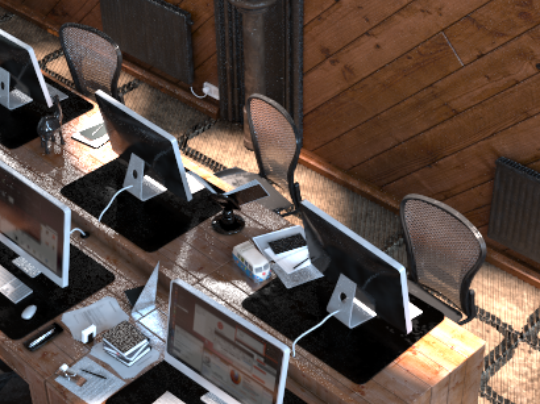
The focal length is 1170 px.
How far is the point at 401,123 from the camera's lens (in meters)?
7.56

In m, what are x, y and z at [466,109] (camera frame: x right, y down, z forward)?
(1.19, -0.56, 7.12)

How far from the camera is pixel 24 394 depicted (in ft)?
21.8

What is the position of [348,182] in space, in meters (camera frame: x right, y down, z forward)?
(0.54, -0.14, 8.12)

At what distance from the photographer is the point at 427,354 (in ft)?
19.2

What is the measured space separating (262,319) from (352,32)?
7.50 ft

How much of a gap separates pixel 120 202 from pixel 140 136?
477 millimetres

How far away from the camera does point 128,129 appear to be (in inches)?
262

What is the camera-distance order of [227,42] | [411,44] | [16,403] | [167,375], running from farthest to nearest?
1. [227,42]
2. [411,44]
3. [16,403]
4. [167,375]

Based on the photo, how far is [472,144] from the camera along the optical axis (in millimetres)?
7233

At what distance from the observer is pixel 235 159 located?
8.44 meters

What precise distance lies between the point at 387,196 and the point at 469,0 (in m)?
1.70

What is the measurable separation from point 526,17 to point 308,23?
1714 millimetres

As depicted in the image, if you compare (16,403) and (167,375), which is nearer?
(167,375)

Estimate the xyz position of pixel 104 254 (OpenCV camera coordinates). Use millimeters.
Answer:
(-920, 292, 6479)

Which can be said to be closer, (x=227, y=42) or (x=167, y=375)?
(x=167, y=375)

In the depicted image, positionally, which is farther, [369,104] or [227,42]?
[227,42]

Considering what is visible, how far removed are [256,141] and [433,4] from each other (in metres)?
1.38

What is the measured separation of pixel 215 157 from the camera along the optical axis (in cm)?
846

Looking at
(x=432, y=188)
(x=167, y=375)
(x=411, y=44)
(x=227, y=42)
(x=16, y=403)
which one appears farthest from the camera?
(x=227, y=42)

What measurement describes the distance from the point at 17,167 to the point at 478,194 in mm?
2860

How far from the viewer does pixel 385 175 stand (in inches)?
311

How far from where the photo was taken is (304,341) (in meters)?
5.92
